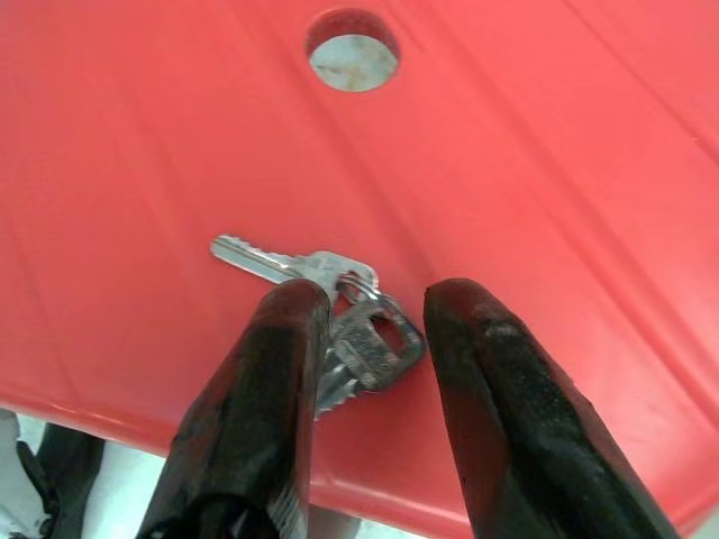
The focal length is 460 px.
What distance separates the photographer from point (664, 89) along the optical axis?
0.417 feet

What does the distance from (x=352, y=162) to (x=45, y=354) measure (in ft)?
0.301

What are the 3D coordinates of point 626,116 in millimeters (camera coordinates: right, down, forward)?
(76, -42, 125)

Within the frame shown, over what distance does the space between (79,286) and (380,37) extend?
11.5 cm

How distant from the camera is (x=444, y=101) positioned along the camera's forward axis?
130mm

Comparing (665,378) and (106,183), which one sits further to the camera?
(106,183)

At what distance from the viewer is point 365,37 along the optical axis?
14.6 cm

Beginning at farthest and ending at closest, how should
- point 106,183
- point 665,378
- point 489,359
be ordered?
point 106,183, point 665,378, point 489,359

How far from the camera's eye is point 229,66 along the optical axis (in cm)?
13.8

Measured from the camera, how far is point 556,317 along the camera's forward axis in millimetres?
110

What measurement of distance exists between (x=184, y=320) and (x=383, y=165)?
6.6cm

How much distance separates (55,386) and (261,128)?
3.35 inches

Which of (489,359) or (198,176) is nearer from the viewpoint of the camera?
(489,359)

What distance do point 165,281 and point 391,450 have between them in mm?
70

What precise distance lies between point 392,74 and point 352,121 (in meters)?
0.022

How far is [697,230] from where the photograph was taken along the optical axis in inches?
4.50

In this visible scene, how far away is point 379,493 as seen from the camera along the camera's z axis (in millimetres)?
98

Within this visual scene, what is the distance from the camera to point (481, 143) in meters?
0.125

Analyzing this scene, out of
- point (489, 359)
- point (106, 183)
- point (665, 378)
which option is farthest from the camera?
point (106, 183)

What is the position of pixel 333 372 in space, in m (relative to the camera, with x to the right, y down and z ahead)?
(-0.005, 0.025, 0.105)

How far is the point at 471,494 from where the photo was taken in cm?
7.2

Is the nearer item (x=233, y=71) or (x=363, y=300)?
(x=363, y=300)

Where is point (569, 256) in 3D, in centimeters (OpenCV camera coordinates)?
(5.4, -0.2, 11.4)
